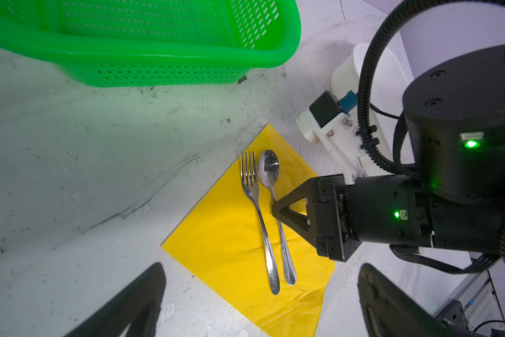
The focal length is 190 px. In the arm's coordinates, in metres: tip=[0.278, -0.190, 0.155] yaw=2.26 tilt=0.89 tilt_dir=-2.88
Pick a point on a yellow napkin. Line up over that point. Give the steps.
Yellow napkin: at (216, 242)
Going straight down, the gripper lands at: (205, 253)
Gap right in the image ≈ 0.011 m
Gap up in the image ≈ 0.010 m
Image right, in the arm's axes = (cos(yaw), sin(yaw)) = (cos(2.26), sin(2.26)) = (-0.636, 0.772)
Image up, in the arm's axes = (-sin(yaw), cos(yaw)) = (-0.772, -0.636)
Move = gap right · image right + gap up · image up = 0.011 · (-0.636, 0.772) + 0.010 · (-0.772, -0.636) = (-0.015, 0.002) m
Goal = tip + move = (0.278, -0.190) + (-0.015, 0.002) = (0.263, -0.188) m
Distance to move = √((-0.015)² + 0.002²) = 0.015 m
Already lined up (within 0.02 m)? 0.015 < 0.02, so yes
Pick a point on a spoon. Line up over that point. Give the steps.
Spoon: at (267, 165)
Going straight down, the gripper lands at: (205, 253)
Gap right in the image ≈ 0.068 m
Gap up in the image ≈ 0.098 m
Image right, in the arm's axes = (cos(yaw), sin(yaw)) = (cos(2.26), sin(2.26)) = (-0.636, 0.772)
Image up, in the arm's axes = (-sin(yaw), cos(yaw)) = (-0.772, -0.636)
Move = gap right · image right + gap up · image up = 0.068 · (-0.636, 0.772) + 0.098 · (-0.772, -0.636) = (-0.119, -0.010) m
Goal = tip + move = (0.278, -0.190) + (-0.119, -0.010) = (0.159, -0.200) m
Distance to move = √((-0.119)² + (-0.010)²) = 0.119 m
Already lined up (within 0.02 m)? 0.119 ≥ 0.02, so no
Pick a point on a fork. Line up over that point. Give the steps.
Fork: at (248, 170)
Going straight down, the gripper lands at: (205, 253)
Gap right in the image ≈ 0.046 m
Gap up in the image ≈ 0.093 m
Image right, in the arm's axes = (cos(yaw), sin(yaw)) = (cos(2.26), sin(2.26)) = (-0.636, 0.772)
Image up, in the arm's axes = (-sin(yaw), cos(yaw)) = (-0.772, -0.636)
Move = gap right · image right + gap up · image up = 0.046 · (-0.636, 0.772) + 0.093 · (-0.772, -0.636) = (-0.101, -0.024) m
Goal = tip + move = (0.278, -0.190) + (-0.101, -0.024) = (0.177, -0.214) m
Distance to move = √((-0.101)² + (-0.024)²) = 0.104 m
Already lined up (within 0.02 m)? 0.104 ≥ 0.02, so no
